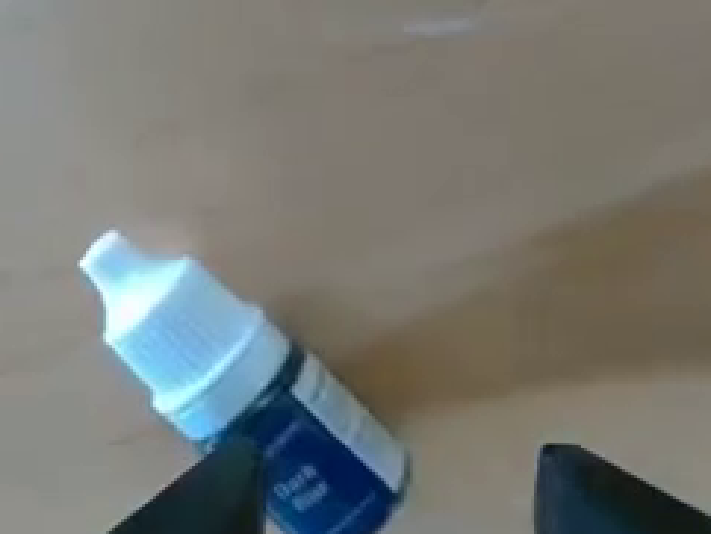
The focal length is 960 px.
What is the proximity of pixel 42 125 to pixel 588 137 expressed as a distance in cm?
6.3

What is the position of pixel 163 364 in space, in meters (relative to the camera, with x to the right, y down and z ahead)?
(-0.022, 0.011, 0.110)

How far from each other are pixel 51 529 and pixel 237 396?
0.186ft

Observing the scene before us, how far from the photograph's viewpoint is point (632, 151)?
0.359 feet

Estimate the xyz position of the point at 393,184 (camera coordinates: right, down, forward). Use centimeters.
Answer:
(0.4, -1.0, 11.4)

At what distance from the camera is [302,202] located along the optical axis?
0.12 metres

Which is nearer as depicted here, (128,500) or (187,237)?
(187,237)

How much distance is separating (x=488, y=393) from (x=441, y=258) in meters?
0.02

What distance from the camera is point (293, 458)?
0.376ft

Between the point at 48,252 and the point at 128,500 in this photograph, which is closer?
the point at 48,252

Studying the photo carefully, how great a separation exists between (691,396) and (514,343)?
25 millimetres

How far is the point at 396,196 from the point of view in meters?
0.11

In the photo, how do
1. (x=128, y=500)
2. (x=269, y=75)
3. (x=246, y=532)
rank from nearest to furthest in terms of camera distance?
(x=246, y=532) → (x=269, y=75) → (x=128, y=500)

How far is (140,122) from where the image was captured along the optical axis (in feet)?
0.37

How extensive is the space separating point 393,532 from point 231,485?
5.8cm

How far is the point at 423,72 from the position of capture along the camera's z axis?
107mm

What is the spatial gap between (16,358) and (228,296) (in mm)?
36

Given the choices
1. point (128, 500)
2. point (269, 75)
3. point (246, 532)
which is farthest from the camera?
point (128, 500)

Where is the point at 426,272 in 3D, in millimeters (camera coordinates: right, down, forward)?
(9, 1, 119)

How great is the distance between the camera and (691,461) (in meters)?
0.13

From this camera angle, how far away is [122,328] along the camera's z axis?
111 millimetres

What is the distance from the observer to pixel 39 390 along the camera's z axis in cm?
13.3

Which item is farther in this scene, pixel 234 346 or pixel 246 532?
pixel 234 346
